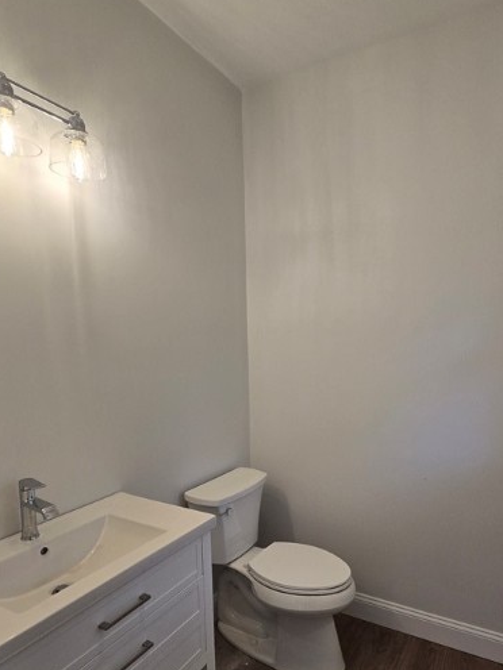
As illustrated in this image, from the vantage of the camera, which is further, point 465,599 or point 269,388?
point 269,388

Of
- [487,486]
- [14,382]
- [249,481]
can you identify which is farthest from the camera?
[249,481]

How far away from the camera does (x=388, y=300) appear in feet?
6.34

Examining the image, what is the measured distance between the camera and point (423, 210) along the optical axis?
6.08 ft

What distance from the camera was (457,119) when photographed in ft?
5.86

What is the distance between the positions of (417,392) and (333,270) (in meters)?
0.68

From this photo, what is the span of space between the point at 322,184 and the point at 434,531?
165 cm

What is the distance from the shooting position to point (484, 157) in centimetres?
173

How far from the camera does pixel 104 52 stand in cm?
168

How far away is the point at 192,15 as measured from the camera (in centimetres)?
188

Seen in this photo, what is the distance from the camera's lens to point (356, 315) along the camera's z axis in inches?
79.5

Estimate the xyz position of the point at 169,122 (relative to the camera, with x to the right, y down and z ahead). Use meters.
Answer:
(-0.31, -0.82, 1.92)

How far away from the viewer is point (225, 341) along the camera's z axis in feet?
7.15

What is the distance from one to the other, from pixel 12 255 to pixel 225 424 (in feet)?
3.84

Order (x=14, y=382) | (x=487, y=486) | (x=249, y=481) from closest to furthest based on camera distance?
1. (x=14, y=382)
2. (x=487, y=486)
3. (x=249, y=481)

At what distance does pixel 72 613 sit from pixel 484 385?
5.26 ft

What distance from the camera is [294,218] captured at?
7.17ft

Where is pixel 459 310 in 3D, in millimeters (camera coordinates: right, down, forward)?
(855, -93, 1770)

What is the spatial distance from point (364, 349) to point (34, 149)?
1.41 meters

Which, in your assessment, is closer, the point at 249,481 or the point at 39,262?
the point at 39,262

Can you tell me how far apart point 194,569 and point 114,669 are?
334mm

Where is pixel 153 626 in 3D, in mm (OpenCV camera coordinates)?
(-275, 826, 1174)

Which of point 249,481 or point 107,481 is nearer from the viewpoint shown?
point 107,481
